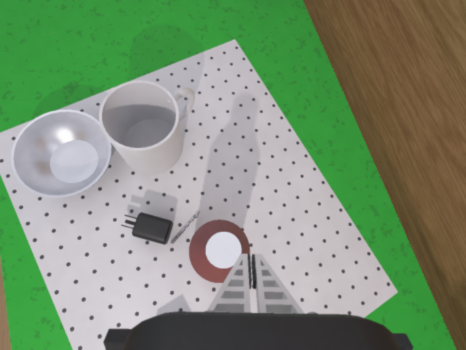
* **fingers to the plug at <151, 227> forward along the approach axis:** 16.6 cm
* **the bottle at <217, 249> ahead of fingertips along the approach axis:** 7.1 cm
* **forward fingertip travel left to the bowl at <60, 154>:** 24.2 cm
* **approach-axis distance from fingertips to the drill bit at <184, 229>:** 19.1 cm
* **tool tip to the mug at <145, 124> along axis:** 28.8 cm
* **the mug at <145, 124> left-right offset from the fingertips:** 13.8 cm left
